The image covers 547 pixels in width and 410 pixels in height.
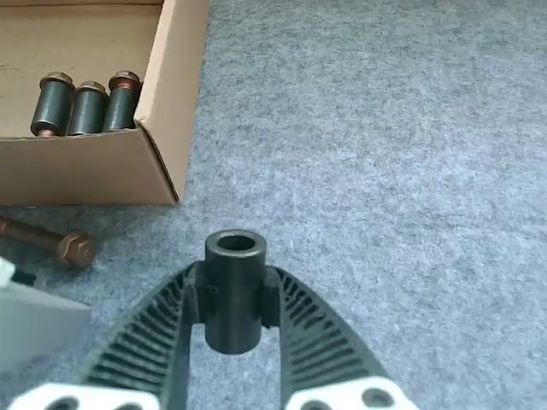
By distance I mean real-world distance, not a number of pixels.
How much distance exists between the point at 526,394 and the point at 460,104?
0.164 m

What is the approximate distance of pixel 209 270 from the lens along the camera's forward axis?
11.9 cm

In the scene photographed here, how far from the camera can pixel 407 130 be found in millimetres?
231

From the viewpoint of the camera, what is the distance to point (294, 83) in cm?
25.2

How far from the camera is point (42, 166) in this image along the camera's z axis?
176mm

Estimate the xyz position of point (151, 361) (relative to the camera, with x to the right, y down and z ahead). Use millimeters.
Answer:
(-28, 35, 86)

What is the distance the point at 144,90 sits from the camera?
0.538ft

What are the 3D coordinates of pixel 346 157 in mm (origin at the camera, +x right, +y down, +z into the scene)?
(38, -27, 221)

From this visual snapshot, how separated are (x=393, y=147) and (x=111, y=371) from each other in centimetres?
18.9

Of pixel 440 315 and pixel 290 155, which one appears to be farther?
pixel 290 155

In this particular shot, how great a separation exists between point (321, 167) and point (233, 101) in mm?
75

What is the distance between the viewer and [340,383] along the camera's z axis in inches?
3.13

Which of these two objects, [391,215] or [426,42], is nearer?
[391,215]

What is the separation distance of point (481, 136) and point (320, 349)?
19.1 cm

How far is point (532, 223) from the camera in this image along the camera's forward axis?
7.79 inches

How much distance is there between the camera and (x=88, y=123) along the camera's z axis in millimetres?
202

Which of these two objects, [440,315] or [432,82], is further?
[432,82]

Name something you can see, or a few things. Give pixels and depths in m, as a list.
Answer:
- single dark grey cylindrical sleeve (234, 256): 0.114 m
